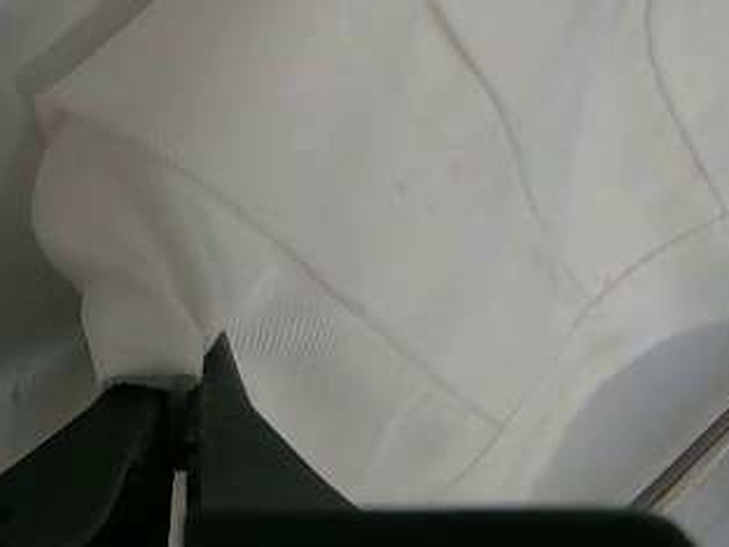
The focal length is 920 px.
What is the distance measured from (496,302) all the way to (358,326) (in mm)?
41

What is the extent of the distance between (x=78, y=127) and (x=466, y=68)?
6.8cm

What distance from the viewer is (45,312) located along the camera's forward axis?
138mm

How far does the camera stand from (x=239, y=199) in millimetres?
133

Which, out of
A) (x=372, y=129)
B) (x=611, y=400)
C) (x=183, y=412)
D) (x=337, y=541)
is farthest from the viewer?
(x=611, y=400)

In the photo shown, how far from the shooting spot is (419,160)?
0.158 metres

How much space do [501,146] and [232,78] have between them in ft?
0.210

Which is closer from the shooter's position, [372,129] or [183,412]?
[183,412]

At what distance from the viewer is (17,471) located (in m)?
0.084

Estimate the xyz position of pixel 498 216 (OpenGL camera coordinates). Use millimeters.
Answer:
(25, 11, -182)

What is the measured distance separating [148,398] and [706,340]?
0.318m

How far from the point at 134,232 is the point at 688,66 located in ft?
0.441

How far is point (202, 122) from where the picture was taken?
0.125 metres

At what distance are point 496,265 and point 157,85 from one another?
0.293 ft

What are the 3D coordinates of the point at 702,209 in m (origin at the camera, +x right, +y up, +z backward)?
(0.080, 0.016, -0.235)

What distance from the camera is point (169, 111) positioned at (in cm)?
12.2

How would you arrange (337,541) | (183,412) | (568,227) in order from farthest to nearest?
(568,227) > (183,412) > (337,541)

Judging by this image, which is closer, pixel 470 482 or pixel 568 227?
pixel 568 227

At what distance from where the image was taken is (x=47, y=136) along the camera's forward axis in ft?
0.400

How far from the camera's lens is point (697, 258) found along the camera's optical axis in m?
0.242

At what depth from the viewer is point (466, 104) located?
16.0 cm

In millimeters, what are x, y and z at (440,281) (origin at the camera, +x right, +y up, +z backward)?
(14, -1, -177)

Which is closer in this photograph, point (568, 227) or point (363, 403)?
point (363, 403)
